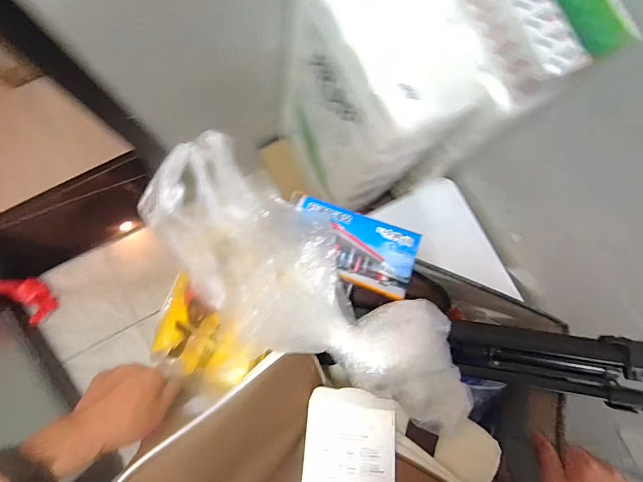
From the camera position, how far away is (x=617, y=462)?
94.7 centimetres

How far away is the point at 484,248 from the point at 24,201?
1.569m

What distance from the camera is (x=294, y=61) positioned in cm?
76.4

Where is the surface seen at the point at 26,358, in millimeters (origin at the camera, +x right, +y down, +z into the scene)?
(-942, 375, 1135)

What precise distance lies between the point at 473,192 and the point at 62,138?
139.5cm

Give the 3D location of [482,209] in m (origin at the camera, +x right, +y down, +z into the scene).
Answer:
(0.459, -0.090, 1.071)

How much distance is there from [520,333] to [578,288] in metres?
0.487

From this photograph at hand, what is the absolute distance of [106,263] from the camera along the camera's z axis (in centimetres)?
129.9

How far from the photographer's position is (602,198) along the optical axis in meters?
0.761

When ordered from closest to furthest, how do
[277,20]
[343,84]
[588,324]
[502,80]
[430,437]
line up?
[430,437] < [502,80] < [343,84] < [277,20] < [588,324]

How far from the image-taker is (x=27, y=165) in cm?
128.9

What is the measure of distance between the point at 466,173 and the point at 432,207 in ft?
0.430

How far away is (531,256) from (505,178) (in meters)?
0.213

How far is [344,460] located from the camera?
1.354ft

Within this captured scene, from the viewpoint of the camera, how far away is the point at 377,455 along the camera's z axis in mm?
421

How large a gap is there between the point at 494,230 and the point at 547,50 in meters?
0.677

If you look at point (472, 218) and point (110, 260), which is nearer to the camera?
point (472, 218)

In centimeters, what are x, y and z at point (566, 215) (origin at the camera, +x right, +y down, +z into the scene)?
(55.3, -5.9, 85.7)

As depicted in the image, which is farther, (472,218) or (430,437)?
(472,218)

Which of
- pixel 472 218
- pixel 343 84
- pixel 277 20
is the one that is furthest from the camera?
pixel 472 218

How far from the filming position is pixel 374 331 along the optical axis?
0.418 meters

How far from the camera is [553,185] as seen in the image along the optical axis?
877 millimetres

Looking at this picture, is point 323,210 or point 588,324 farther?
point 588,324
